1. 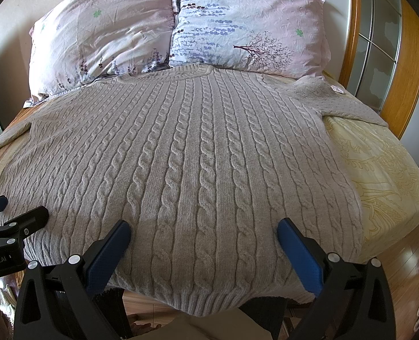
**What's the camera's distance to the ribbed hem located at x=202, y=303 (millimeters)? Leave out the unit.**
86

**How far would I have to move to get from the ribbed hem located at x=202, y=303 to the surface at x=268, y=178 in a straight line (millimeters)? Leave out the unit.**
106

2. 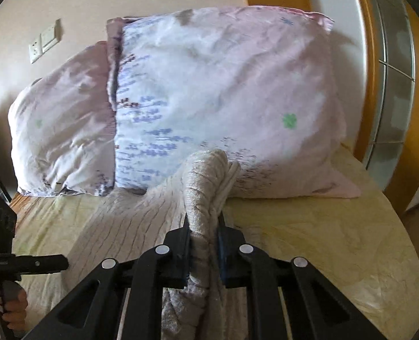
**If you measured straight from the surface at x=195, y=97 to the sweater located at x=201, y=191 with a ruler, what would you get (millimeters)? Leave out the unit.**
167

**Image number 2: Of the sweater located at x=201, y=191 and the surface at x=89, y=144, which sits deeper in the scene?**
surface at x=89, y=144

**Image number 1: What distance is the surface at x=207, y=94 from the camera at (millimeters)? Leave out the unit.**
256

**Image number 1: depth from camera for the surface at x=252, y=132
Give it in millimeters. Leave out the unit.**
185

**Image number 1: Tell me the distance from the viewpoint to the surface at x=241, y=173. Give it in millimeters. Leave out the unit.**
143

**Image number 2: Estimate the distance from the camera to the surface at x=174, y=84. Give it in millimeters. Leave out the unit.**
239

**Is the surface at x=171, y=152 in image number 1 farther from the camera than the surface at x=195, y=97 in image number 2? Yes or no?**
No.

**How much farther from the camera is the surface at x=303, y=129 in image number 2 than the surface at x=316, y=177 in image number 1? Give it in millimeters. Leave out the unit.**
80

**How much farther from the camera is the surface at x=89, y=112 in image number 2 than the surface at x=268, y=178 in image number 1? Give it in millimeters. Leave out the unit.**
147

